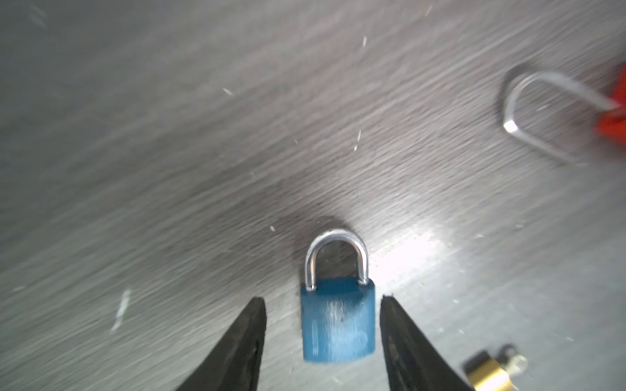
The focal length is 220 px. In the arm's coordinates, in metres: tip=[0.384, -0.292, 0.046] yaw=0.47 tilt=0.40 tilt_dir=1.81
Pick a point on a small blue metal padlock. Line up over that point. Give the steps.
Small blue metal padlock: pixel (338, 322)
Where the gripper would land: (317, 299)
Error right in the image ≈ 0.011 m
Error up in the image ≈ -0.011 m
Image right, in the arm's axes = (cos(yaw), sin(yaw)) = (cos(0.47), sin(0.47)) = (0.892, 0.453)
Image up, in the arm's axes = (-sin(yaw), cos(yaw)) = (-0.453, 0.892)
Move = error right × image right + error up × image up = 0.011 × (0.892, 0.453) + (-0.011) × (-0.453, 0.892) = (0.015, -0.005) m
New position = tip + move = (0.384, -0.292) + (0.015, -0.005) = (0.399, -0.297) m
Length of the move = √(0.015² + (-0.005)²) = 0.016 m
Lined up already (within 0.02 m)? 0.016 < 0.02, so yes
